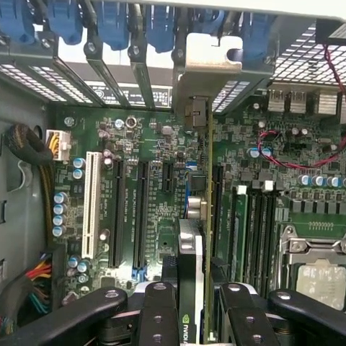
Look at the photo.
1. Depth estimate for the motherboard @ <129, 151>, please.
0.240 metres.
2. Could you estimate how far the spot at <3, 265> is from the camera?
0.185 metres.
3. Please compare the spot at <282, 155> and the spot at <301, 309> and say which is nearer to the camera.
The spot at <301, 309>.
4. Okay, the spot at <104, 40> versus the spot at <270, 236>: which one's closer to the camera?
The spot at <104, 40>.
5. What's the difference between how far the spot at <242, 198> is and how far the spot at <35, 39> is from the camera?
0.089 metres.
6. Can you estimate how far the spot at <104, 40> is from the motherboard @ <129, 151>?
0.124 metres.
